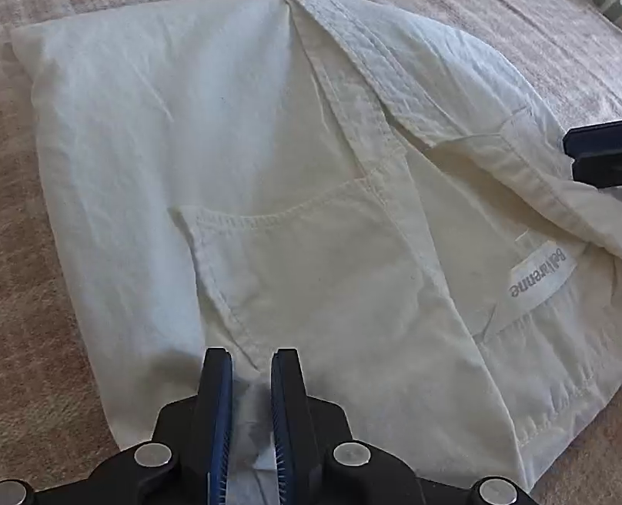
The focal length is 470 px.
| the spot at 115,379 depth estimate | 11.3 cm |
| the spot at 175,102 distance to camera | 16.2 cm |
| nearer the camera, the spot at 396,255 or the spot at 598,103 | The spot at 396,255 |
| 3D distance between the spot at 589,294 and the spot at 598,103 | 26.1 cm |
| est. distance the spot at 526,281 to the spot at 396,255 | 6.2 cm |
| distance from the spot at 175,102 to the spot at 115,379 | 10.1 cm |
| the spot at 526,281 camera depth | 17.5 cm |
